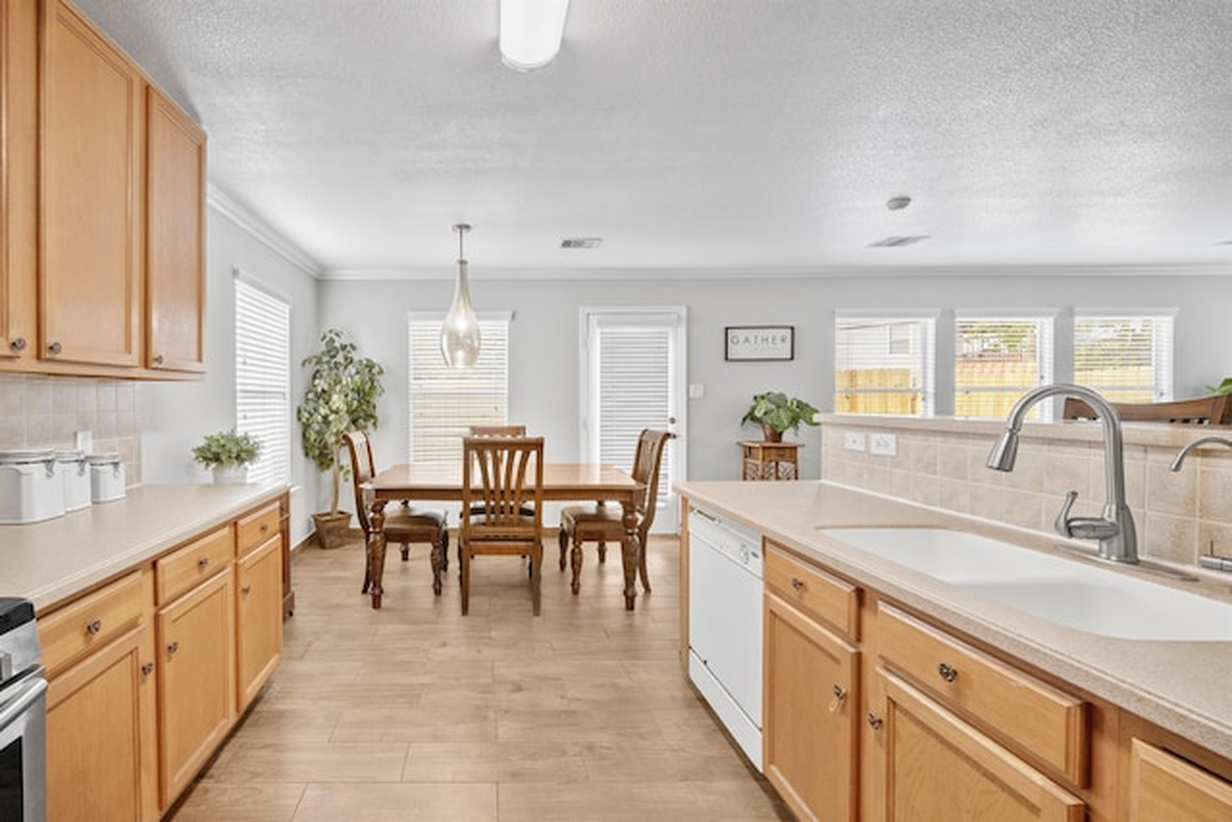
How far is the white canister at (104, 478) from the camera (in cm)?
235.5
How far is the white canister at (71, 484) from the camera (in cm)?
214.8
